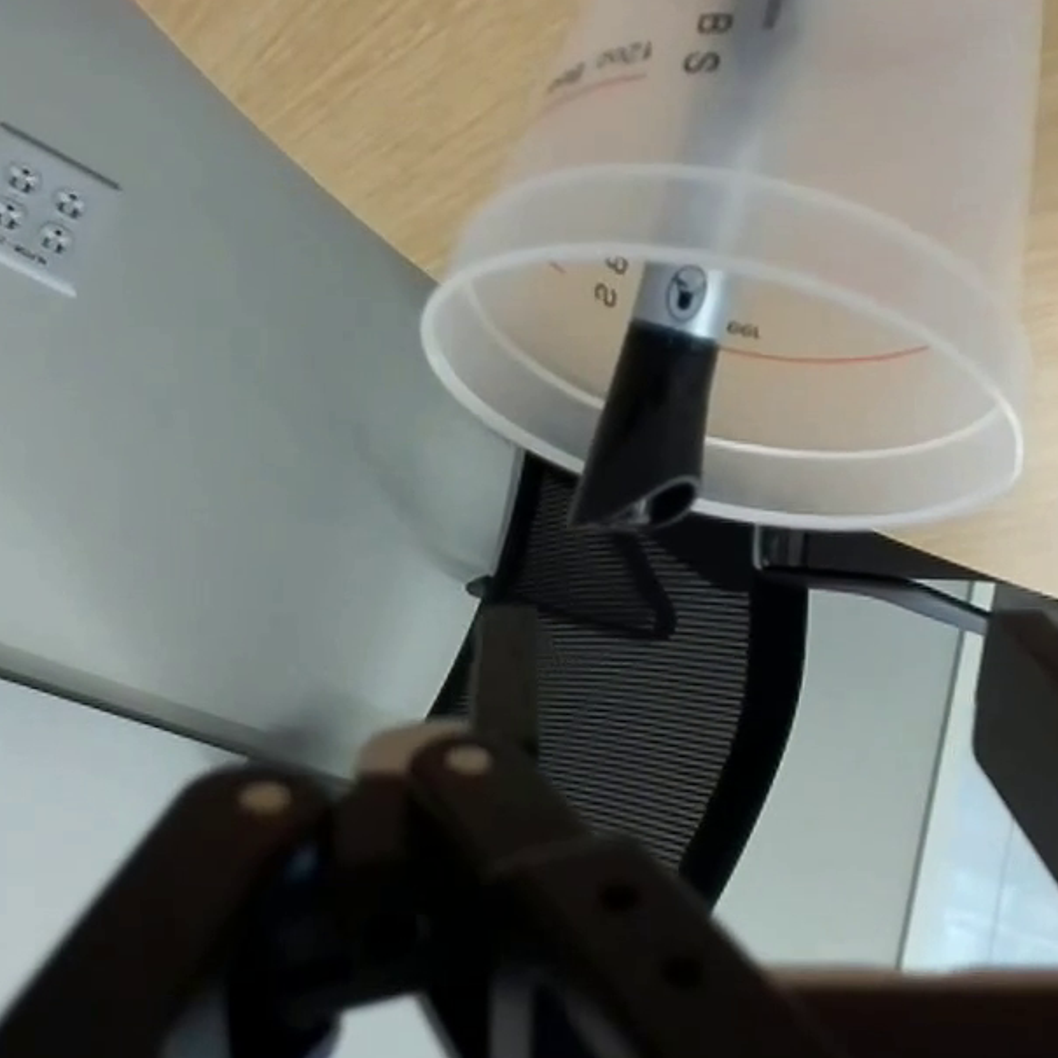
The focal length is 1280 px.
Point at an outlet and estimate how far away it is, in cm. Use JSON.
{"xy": [34, 208], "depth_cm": 119.1}
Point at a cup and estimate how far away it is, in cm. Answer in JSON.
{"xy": [878, 222], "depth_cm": 15.2}
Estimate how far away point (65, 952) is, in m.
0.097
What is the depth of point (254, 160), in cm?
132.0
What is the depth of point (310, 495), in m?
1.337
